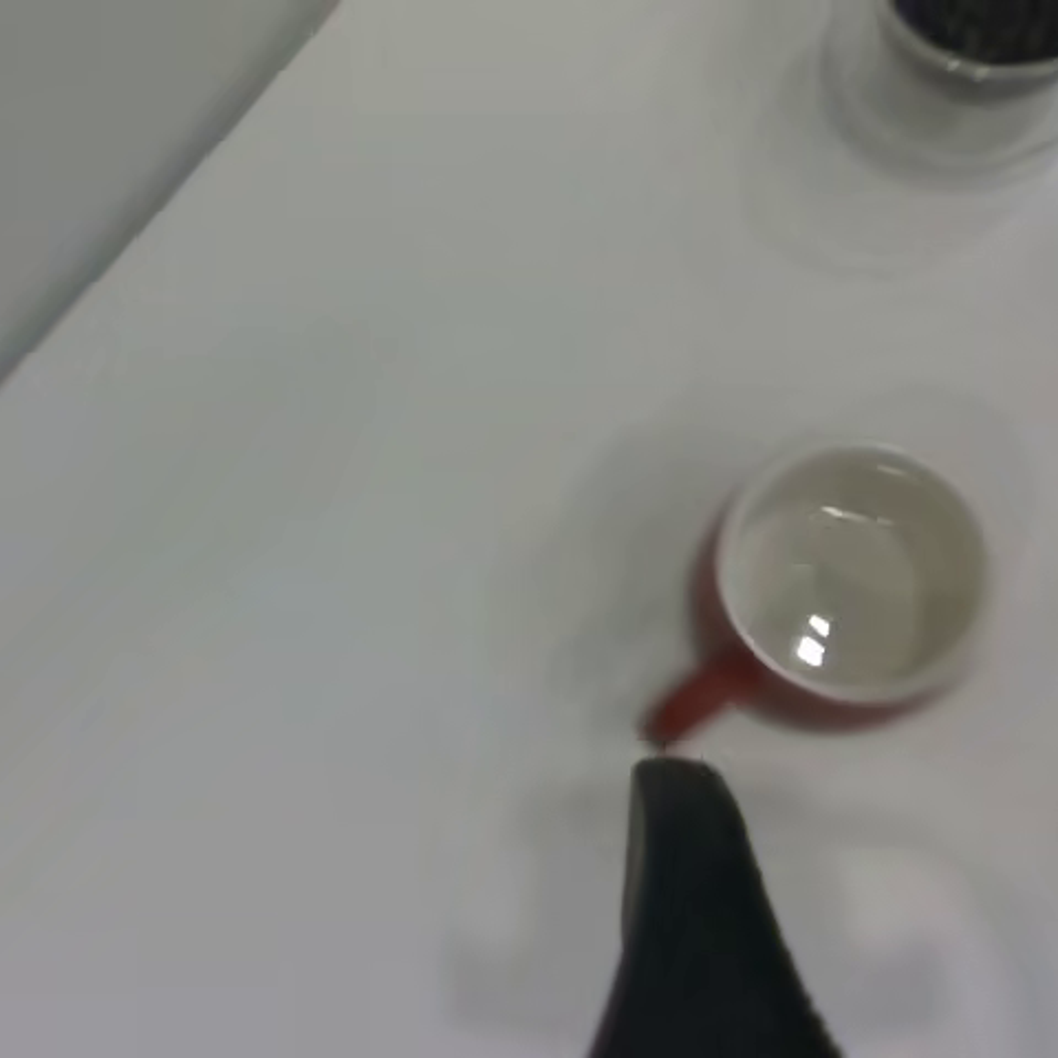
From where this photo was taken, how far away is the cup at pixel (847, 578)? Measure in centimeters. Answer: 49cm
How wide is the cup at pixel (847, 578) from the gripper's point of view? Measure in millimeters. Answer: 99mm
